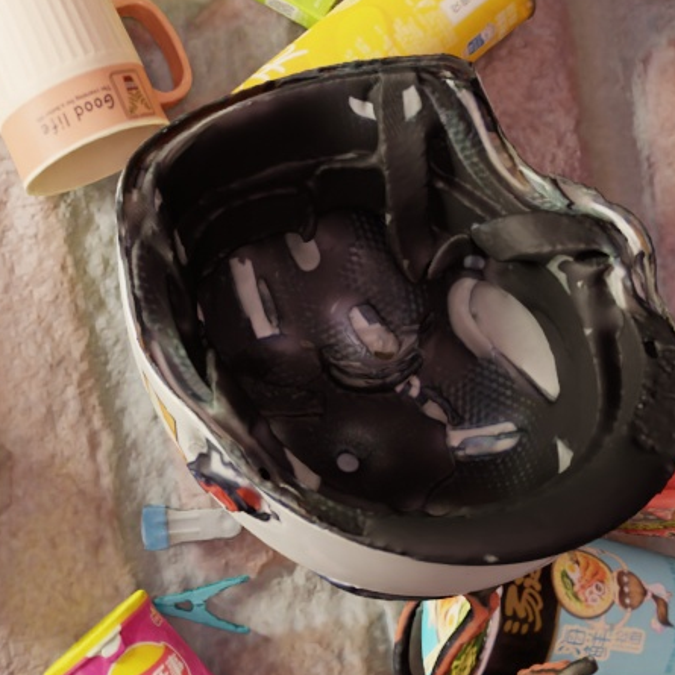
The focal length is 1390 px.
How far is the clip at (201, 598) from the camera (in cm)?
77.3
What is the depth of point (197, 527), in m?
0.76
